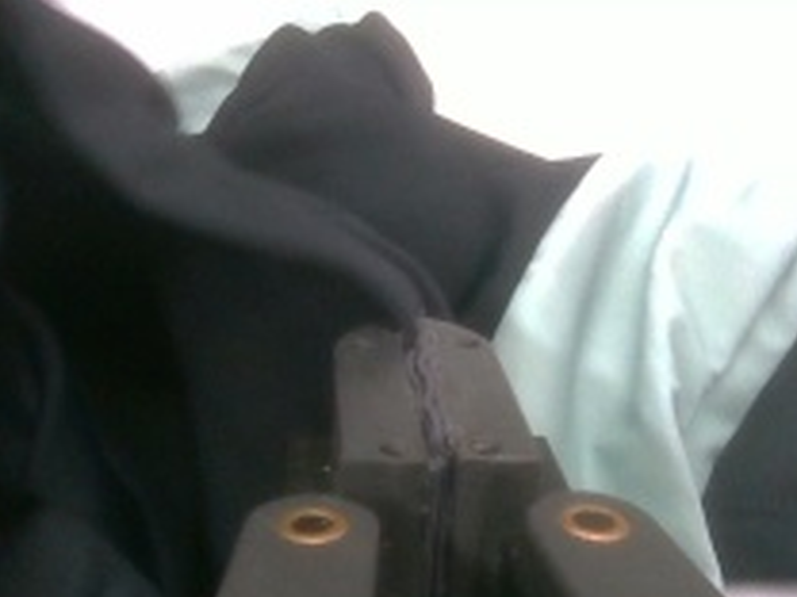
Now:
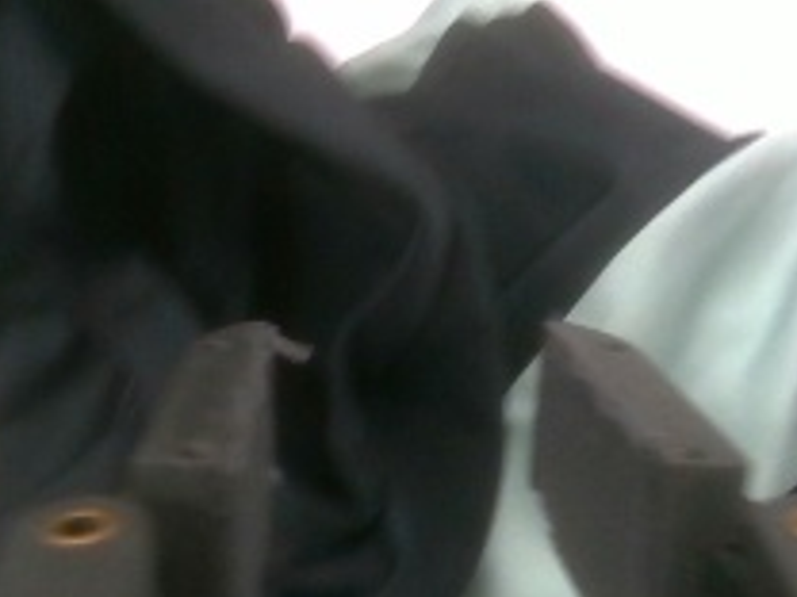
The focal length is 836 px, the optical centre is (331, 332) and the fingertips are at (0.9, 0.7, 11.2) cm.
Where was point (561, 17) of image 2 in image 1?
[392, 34]
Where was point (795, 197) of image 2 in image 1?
[634, 226]
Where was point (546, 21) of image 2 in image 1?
[374, 36]
